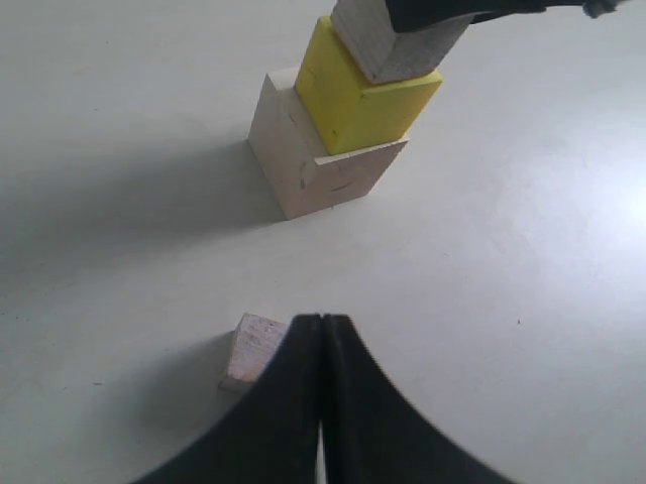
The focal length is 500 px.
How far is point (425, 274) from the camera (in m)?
0.406
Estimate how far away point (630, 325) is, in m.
0.450
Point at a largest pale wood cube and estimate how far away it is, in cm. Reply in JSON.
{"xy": [310, 180], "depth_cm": 34.2}
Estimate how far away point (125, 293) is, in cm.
32.6
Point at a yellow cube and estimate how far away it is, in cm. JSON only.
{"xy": [355, 113], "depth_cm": 29.3}
